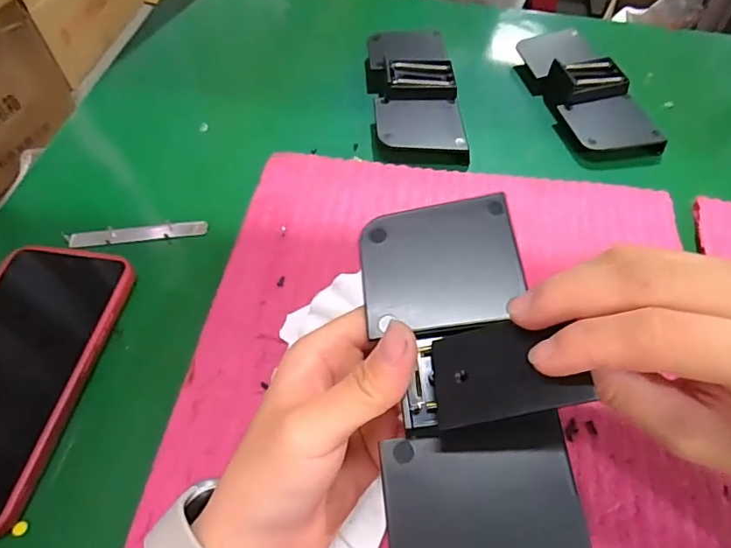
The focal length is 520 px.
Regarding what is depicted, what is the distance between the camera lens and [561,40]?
47.9 centimetres

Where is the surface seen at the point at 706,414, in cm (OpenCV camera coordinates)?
(11.3, 4.7, 16.1)

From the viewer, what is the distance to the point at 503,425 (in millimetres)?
195

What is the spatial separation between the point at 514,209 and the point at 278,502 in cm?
26.4

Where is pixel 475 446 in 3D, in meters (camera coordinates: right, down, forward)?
(0.042, 0.066, 0.194)

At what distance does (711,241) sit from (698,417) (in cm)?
25.0

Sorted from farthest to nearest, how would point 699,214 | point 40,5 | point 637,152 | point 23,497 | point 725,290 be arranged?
point 40,5 → point 637,152 → point 699,214 → point 23,497 → point 725,290

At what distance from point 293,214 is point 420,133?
123 millimetres

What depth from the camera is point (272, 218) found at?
371mm

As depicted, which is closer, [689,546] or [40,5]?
[689,546]

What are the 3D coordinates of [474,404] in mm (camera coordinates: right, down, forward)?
(40, 48, 185)

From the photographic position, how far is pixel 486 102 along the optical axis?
1.485 ft

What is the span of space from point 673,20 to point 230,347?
5.478 ft

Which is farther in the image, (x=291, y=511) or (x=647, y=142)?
(x=647, y=142)

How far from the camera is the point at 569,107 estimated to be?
0.429 m

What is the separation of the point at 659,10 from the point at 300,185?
158.2 cm

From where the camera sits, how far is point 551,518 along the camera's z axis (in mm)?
182

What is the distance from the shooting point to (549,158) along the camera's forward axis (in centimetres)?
42.0

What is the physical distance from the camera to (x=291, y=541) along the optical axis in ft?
0.676

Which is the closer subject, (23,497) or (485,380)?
(485,380)

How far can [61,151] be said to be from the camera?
42.9cm

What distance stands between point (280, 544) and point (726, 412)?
168 mm

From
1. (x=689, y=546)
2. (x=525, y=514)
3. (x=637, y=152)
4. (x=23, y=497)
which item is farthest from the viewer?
(x=637, y=152)
